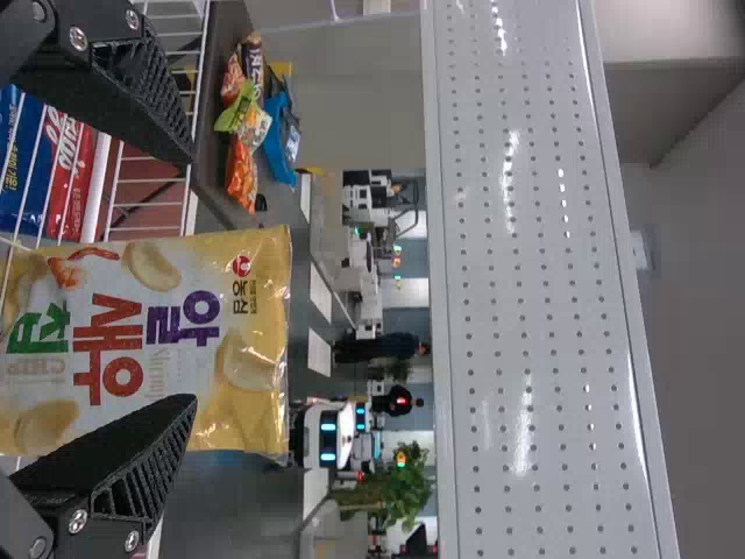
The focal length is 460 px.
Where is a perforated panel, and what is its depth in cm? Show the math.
Location: (525, 280)
Edges: (429, 284), (635, 275)
Apparent span = sqrt((635 - 429)^2 + (284 - 275)^2) = 206 px
Real span ≈ 18.6 cm
Depth = focal length * real span / apparent span = 460 * 18.6 / 206 = 41.5 cm
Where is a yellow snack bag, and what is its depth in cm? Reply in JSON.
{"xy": [175, 332], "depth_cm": 34.2}
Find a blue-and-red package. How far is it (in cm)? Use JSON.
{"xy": [35, 175], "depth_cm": 41.6}
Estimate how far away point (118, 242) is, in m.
0.366
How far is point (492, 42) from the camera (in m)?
0.489
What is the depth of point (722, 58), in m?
1.753
